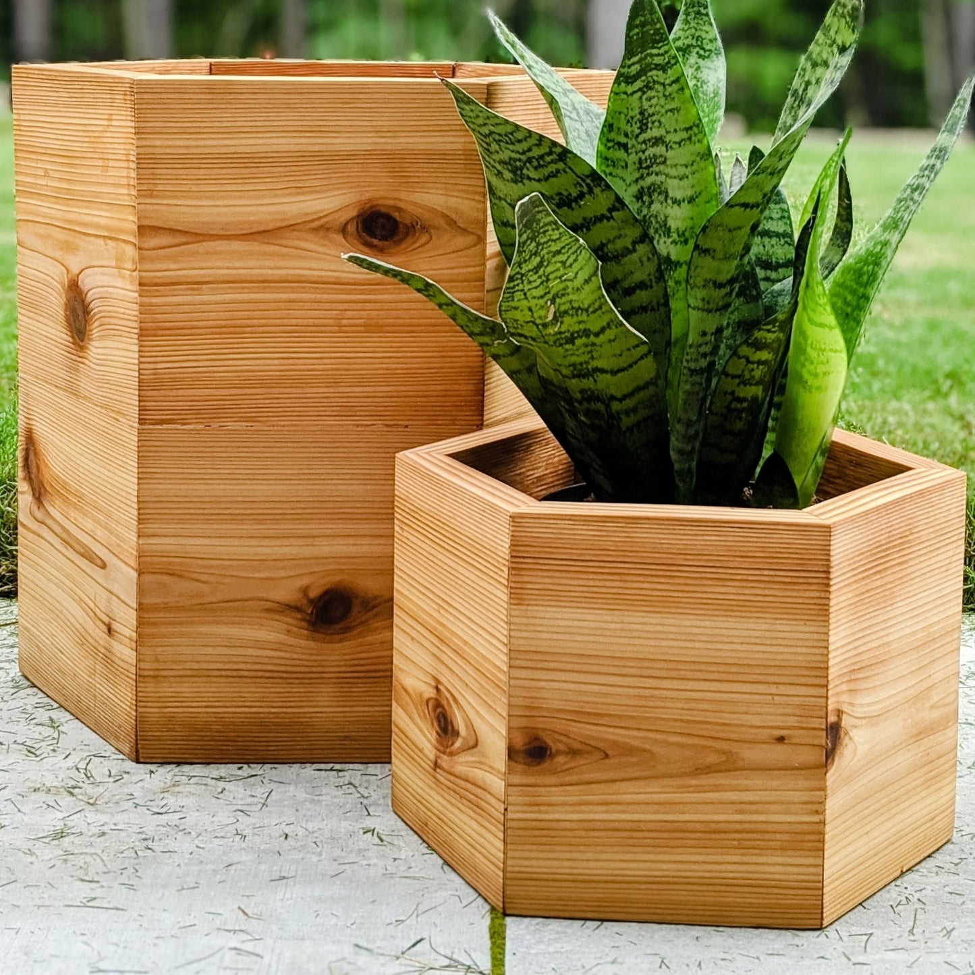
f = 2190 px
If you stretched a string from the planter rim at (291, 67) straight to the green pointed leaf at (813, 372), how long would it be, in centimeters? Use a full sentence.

The Euclidean distance from the planter rim at (291, 67) to the green pointed leaf at (813, 372) measures 46.1 centimeters.

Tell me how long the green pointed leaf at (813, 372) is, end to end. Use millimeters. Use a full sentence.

The span of the green pointed leaf at (813, 372) along its longest direction is 161 millimeters.

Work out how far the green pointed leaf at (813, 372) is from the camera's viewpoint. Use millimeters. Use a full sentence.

Measured from the camera, the green pointed leaf at (813, 372) is 971 millimeters away.

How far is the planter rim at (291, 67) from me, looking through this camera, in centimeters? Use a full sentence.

From the viewpoint of this photo, the planter rim at (291, 67) is 129.6 centimeters away.

